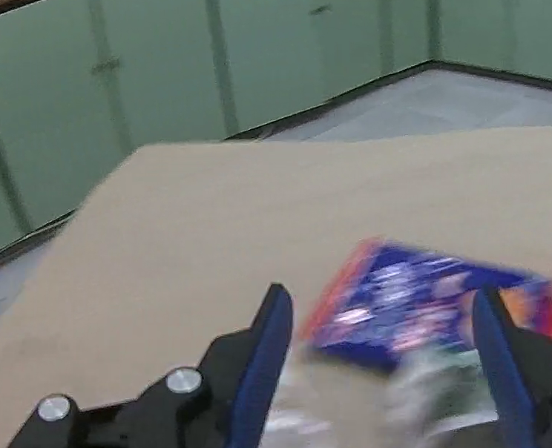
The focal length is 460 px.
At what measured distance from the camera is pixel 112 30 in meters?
1.34

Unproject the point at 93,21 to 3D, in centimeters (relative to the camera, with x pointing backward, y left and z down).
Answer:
(-128.5, 62.1, -61.8)

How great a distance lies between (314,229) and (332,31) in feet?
5.80

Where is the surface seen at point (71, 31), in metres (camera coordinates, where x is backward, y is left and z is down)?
(-1.256, 0.683, -0.574)

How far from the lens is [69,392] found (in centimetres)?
24.4

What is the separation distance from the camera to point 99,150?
4.847 ft

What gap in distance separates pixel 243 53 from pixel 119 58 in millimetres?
501

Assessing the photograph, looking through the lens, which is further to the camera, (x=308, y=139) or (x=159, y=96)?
(x=308, y=139)

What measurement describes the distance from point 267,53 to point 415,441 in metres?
1.74

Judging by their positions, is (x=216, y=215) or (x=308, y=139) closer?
(x=216, y=215)

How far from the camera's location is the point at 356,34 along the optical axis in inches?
77.91

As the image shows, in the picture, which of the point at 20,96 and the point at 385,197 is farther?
the point at 20,96

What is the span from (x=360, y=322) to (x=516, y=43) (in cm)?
228.3

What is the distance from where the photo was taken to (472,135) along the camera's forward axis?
43.2 centimetres

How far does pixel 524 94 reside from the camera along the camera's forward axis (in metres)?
1.89

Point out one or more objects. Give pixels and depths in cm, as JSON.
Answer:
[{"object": "blue wrapper", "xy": [434, 314], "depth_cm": 22.8}]

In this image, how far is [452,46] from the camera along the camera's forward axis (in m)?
2.28

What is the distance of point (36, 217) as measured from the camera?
4.635 feet
